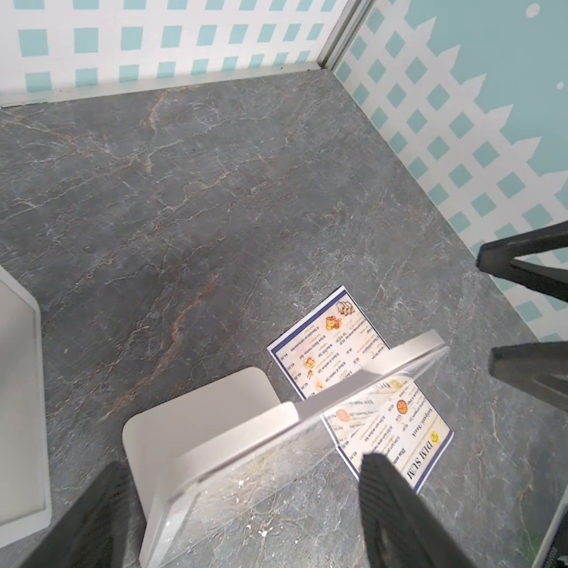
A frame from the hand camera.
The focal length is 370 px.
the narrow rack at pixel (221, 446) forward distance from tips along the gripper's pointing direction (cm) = 3.6
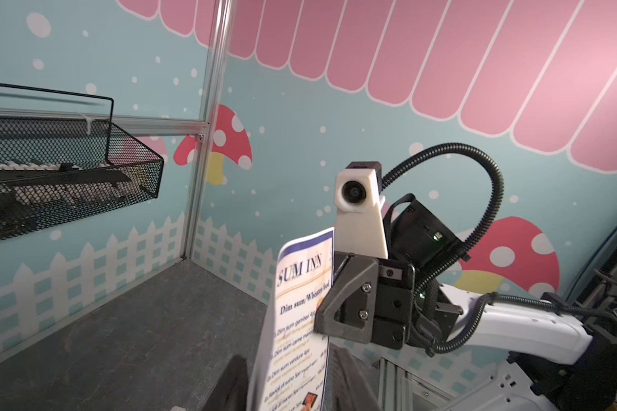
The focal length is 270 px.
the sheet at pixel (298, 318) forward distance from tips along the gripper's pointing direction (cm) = 5.4
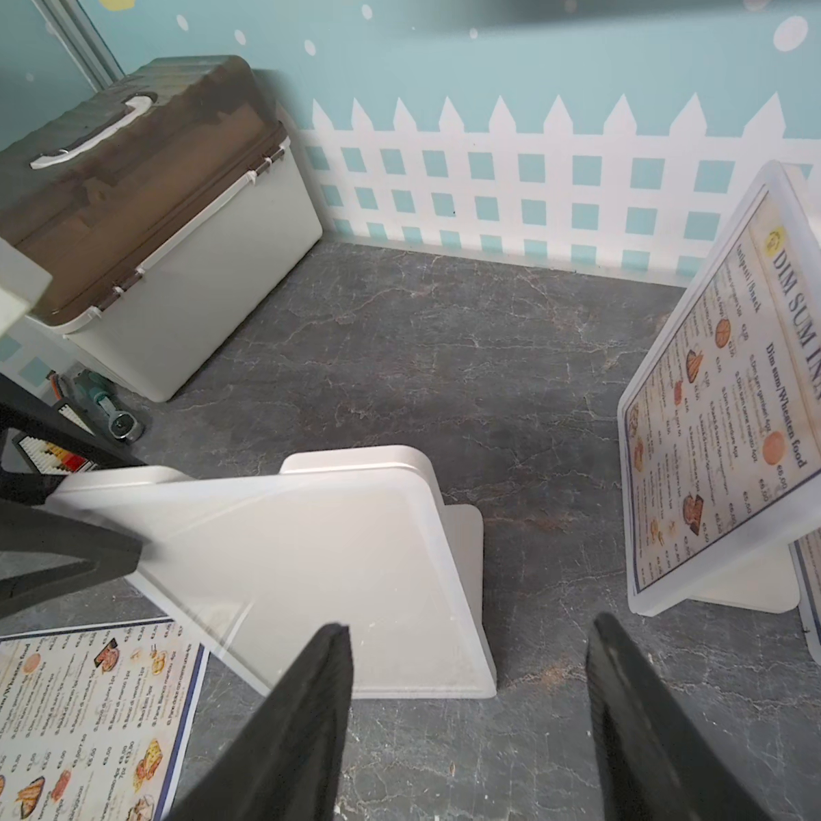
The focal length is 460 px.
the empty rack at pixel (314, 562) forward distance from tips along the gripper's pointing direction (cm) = 9.0
